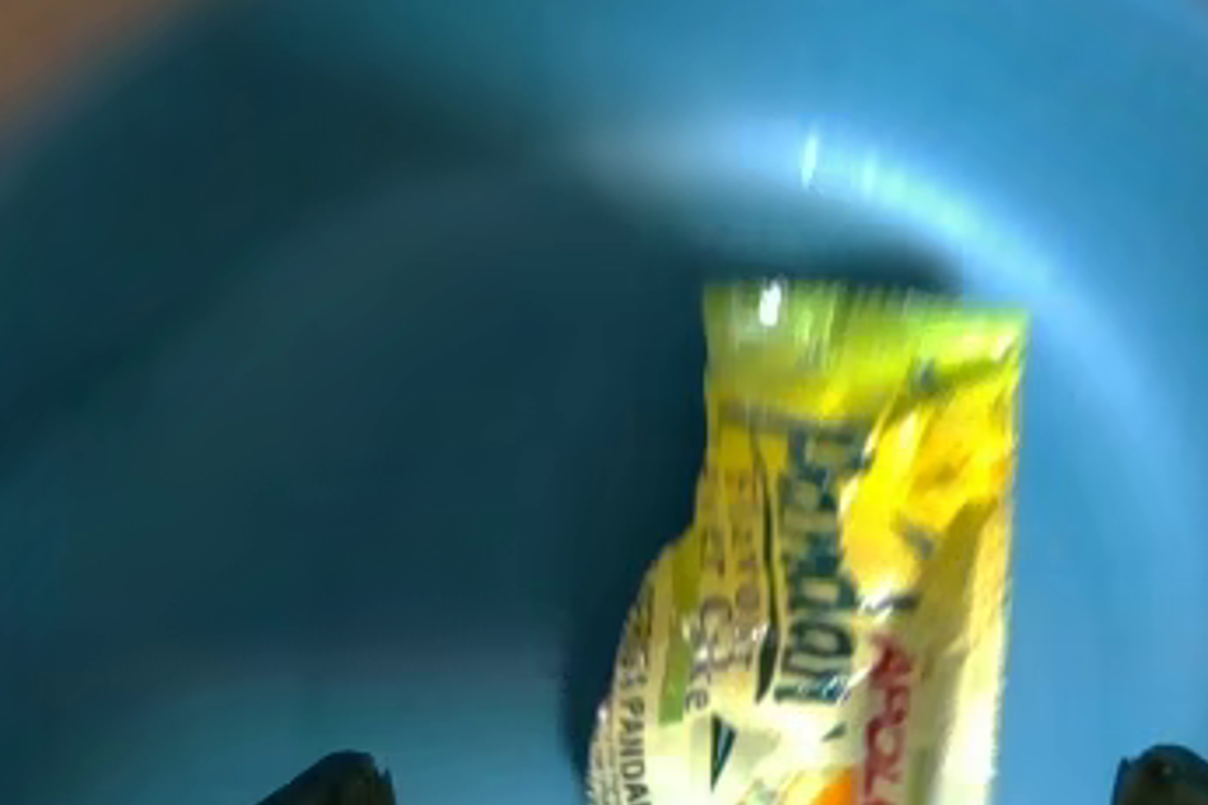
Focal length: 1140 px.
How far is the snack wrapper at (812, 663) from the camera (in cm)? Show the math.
Physical size ≈ 4.7 cm
Endpoints: (620, 648), (1000, 679)
Apparent size = √((1000 − 620)² + (679 − 648)²) = 381 px
Distance = focal length × physical size / apparent size = 1140 × 4.7 / 381 = 14.1 cm
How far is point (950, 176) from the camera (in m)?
0.159
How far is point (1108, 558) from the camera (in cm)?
16.9
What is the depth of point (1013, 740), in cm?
16.6
